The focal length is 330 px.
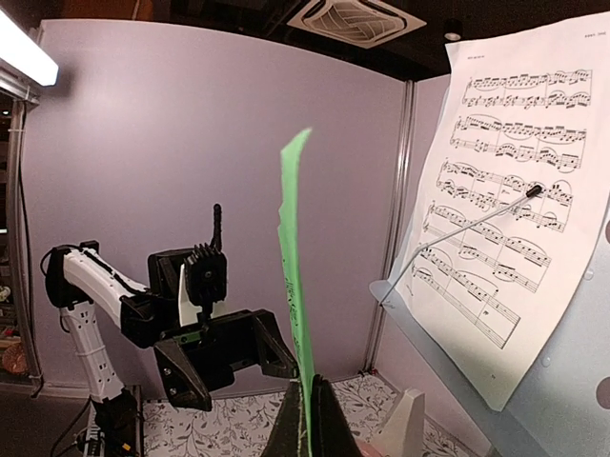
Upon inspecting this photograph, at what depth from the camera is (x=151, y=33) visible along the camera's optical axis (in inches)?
23.82

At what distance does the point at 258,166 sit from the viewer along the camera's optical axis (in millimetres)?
777

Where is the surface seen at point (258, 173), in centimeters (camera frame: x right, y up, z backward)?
(-11.7, 12.9, -78.0)

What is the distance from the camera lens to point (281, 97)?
767 mm

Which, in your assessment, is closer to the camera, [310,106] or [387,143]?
[310,106]

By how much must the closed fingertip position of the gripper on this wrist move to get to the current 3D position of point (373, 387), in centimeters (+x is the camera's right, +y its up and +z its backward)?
(20.2, -44.0, -81.2)

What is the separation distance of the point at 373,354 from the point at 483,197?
0.90 m

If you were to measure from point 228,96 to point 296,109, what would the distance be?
0.18 meters

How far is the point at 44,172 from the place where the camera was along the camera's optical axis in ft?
1.84

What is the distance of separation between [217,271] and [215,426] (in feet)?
1.94

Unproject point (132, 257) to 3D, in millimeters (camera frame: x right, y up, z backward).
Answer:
(-407, -72, -686)

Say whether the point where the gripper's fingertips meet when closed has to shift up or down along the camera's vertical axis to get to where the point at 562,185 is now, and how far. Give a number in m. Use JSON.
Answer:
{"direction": "up", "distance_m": 0.081}

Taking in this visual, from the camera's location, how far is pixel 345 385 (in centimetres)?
90.7

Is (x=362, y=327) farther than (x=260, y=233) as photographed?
Yes

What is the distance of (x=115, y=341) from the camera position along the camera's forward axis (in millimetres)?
700

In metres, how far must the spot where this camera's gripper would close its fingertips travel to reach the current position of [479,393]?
0.18

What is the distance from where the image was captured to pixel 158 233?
2.310 feet

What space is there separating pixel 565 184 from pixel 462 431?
760 mm

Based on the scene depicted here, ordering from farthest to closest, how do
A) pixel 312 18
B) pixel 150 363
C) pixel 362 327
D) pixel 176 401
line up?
pixel 312 18, pixel 362 327, pixel 150 363, pixel 176 401

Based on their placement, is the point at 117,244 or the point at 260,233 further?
the point at 260,233

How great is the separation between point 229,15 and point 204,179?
9.437 feet

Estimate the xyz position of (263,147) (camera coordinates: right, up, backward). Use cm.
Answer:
(-10.6, 19.4, -77.2)

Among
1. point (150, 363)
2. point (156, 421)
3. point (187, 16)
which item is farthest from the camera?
point (187, 16)

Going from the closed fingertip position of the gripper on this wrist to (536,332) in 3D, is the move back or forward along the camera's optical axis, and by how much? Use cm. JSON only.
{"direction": "forward", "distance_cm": 7.7}

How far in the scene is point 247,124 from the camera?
0.75m

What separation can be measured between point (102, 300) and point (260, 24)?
3332mm

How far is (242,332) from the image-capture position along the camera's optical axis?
0.999ft
